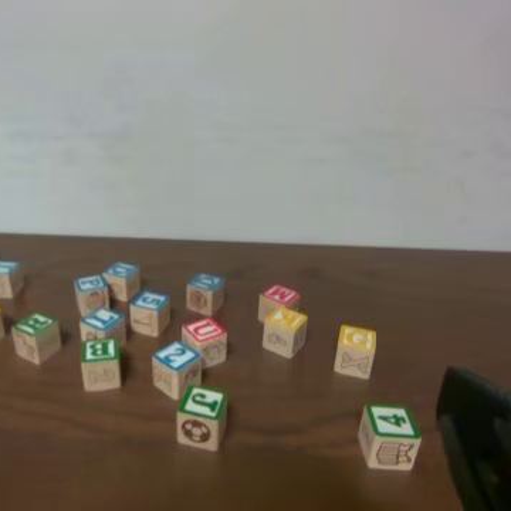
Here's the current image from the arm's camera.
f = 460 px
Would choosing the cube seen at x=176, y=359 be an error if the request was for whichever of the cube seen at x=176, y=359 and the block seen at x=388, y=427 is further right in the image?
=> yes
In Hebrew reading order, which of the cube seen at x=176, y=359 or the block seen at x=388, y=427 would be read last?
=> the cube
